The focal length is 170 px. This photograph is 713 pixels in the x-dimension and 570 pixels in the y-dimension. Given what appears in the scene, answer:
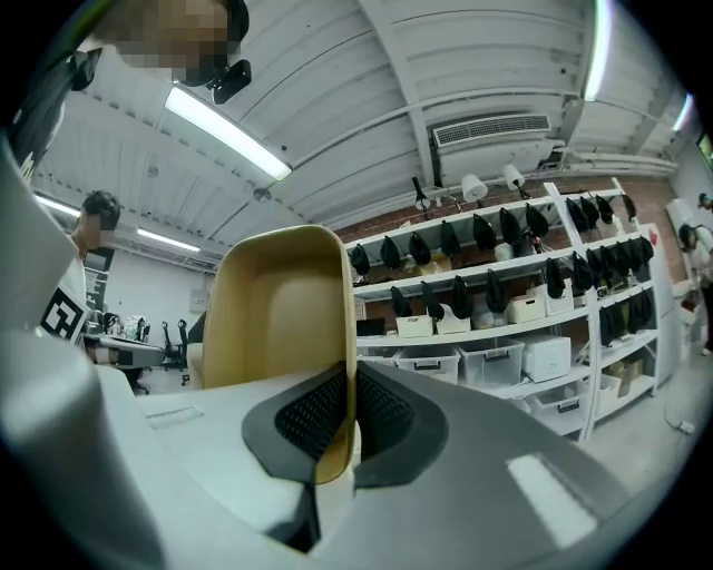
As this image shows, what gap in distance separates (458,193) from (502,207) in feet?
2.880

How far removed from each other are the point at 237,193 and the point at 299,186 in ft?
2.573

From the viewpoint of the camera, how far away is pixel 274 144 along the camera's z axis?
1.341 m

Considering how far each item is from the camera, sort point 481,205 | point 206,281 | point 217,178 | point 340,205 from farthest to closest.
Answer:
point 206,281
point 340,205
point 217,178
point 481,205

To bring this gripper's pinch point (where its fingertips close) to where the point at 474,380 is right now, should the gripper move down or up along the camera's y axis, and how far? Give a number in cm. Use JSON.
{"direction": "down", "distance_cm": 59.2}

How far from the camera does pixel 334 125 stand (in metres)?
1.234

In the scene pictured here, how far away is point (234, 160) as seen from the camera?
55.66 inches

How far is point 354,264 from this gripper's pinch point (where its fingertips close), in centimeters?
123.7

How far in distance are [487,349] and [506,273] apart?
60.9cm

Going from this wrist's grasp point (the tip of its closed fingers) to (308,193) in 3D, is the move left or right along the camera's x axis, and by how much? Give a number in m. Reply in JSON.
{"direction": "left", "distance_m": 0.636}

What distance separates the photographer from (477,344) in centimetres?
115.8

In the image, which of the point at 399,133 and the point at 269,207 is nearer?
the point at 399,133

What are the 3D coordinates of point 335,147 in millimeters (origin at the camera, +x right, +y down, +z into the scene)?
(-195, -1407, 1489)

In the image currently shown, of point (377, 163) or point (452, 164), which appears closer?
point (452, 164)

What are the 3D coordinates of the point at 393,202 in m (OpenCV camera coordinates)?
(0.481, -0.974, 1.921)

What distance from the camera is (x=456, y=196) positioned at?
1.656 m

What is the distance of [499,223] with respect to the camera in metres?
1.018

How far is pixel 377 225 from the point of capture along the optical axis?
2.137 metres

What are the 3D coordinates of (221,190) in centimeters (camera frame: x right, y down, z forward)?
(-185.4, -126.3, 181.4)

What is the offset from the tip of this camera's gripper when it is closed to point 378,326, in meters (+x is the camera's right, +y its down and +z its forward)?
(0.227, 0.367, 1.416)

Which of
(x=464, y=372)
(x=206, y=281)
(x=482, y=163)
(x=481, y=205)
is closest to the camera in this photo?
(x=464, y=372)

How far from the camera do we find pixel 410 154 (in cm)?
156.6

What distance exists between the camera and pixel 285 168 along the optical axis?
4.207 feet

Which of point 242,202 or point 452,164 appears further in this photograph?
point 242,202

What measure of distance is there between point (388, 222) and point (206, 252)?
4.305m

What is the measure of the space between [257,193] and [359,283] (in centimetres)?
141.4

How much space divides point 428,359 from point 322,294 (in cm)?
106.7
